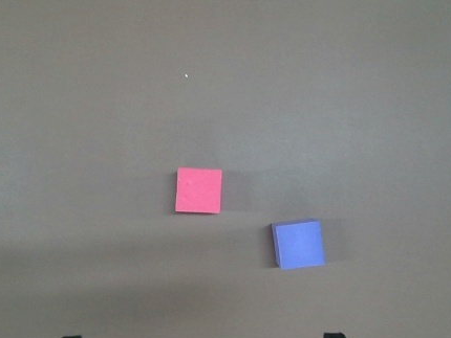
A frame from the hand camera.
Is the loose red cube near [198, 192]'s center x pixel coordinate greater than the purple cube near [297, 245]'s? No
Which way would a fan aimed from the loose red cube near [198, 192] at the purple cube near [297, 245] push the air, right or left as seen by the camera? Right
